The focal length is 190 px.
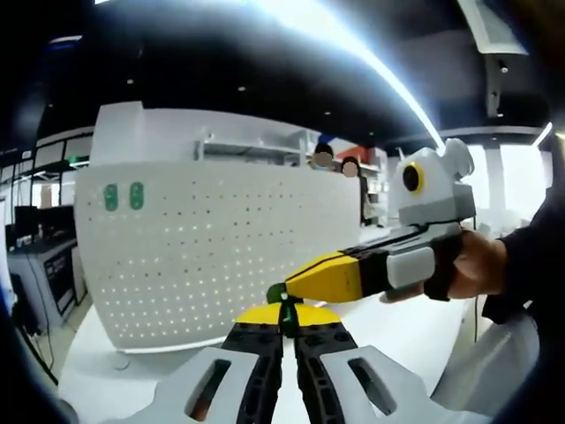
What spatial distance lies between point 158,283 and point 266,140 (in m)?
3.11

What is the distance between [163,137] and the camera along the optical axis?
212.1cm

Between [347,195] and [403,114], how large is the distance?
12.280ft

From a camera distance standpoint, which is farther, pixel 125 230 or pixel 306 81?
pixel 306 81

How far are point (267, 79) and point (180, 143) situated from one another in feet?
4.98

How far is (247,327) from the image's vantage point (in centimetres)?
7.7

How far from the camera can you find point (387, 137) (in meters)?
3.91

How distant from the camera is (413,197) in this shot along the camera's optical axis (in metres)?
0.14

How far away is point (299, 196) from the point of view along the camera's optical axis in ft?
1.39

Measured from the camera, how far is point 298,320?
0.08 meters

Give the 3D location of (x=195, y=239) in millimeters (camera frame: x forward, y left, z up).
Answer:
(300, 157, -42)

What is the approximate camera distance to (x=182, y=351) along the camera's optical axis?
0.876 ft

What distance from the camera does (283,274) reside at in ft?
1.34

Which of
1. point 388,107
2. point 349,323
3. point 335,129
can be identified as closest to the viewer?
point 349,323

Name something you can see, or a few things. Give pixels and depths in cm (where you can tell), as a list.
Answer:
- white table (88, 371)
- small green hook (282, 305)
- white perforated mounting plate (221, 247): 32.8 cm

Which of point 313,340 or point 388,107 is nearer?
point 313,340

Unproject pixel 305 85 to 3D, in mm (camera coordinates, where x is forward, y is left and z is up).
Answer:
(2174, -289, 1838)

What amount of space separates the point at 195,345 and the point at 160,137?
9.162 ft
